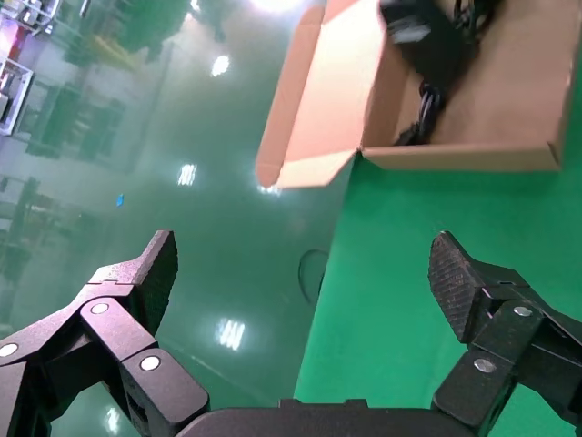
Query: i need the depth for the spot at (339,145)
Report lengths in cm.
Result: Approximately 49 centimetres.
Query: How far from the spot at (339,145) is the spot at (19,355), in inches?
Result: About 17 inches apart.
